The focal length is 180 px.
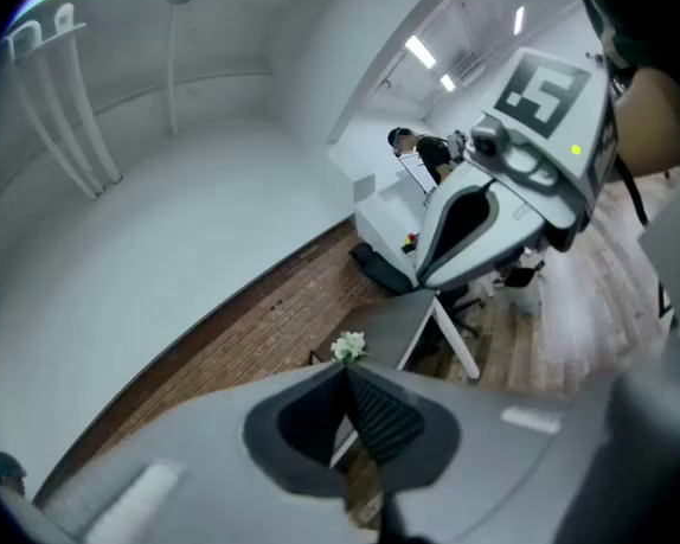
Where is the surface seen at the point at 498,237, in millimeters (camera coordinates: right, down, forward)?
(111, -25, 102)

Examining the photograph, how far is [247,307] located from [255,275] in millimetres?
241

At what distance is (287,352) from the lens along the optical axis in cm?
115.6

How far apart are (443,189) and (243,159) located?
1714 millimetres

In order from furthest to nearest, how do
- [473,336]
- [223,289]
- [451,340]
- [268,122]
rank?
[268,122], [473,336], [223,289], [451,340]

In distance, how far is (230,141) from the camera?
1265mm

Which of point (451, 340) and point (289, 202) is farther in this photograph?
point (289, 202)

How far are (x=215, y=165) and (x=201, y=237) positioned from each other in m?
0.675

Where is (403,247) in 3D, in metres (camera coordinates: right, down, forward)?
(0.628, -0.248, 1.717)

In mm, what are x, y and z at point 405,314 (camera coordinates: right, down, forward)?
(327, 212, 849)

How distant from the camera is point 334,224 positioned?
151.6cm

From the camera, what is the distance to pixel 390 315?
3.103 feet

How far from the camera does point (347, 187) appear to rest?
5.063ft

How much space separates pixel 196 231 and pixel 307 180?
103.0 cm

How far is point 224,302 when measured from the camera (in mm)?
973

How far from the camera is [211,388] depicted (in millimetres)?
855

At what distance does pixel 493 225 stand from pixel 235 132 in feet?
6.911

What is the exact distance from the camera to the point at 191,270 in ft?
2.963

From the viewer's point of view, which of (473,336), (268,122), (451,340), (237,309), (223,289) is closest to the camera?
(451,340)

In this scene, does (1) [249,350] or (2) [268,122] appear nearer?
(1) [249,350]

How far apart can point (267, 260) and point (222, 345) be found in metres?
0.641

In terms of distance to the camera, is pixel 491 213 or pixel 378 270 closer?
pixel 491 213

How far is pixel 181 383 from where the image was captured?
2.535ft
